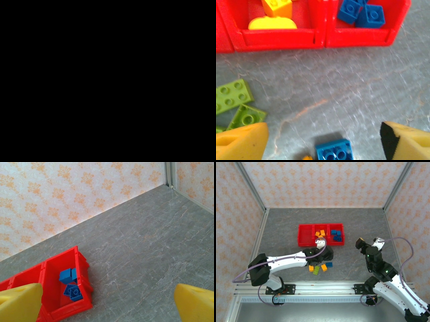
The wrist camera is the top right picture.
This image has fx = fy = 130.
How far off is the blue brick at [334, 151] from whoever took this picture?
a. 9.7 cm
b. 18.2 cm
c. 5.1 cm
b
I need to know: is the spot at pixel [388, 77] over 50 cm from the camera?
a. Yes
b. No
b
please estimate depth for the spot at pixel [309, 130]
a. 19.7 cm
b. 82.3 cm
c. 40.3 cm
a
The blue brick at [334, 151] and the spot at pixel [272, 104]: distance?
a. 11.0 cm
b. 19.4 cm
a
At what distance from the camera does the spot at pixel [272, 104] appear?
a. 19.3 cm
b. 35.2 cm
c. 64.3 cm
a
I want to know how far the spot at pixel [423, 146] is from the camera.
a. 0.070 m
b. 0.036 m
a
